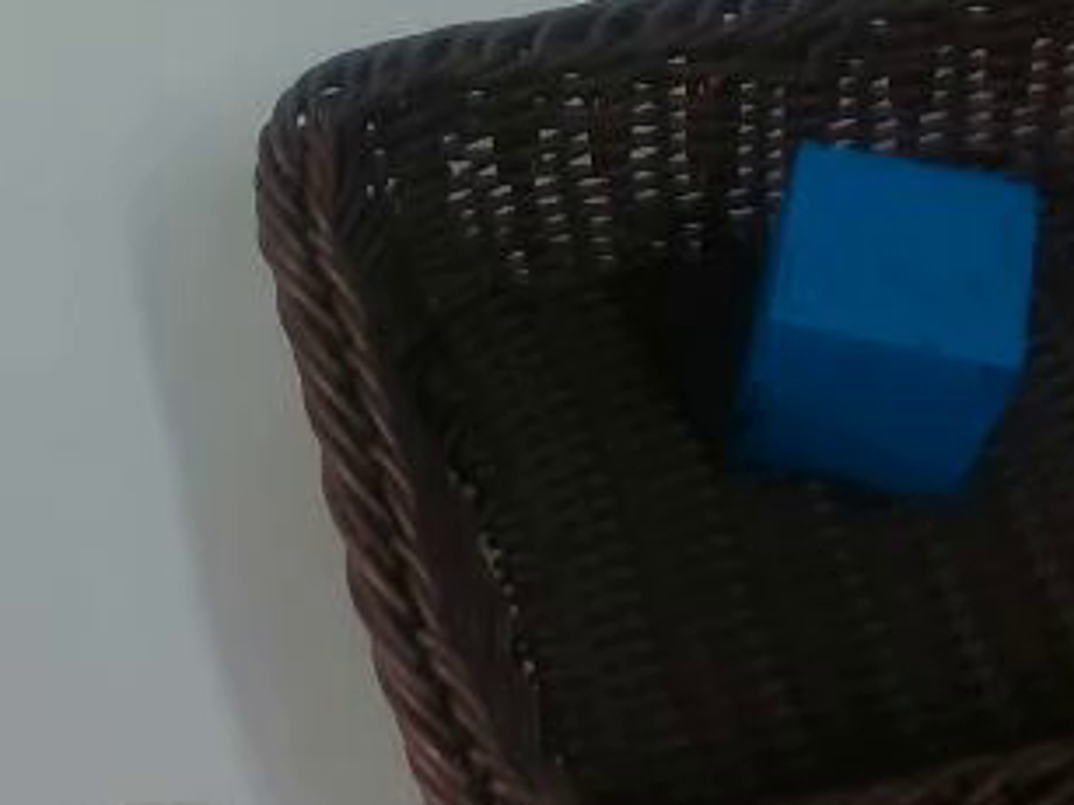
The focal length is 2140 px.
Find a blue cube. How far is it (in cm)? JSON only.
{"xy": [893, 306], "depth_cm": 42.5}
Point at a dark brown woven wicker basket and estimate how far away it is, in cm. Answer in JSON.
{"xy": [690, 684], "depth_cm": 44.0}
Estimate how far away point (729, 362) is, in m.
0.481
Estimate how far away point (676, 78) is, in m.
0.466
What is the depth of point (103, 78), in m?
0.537
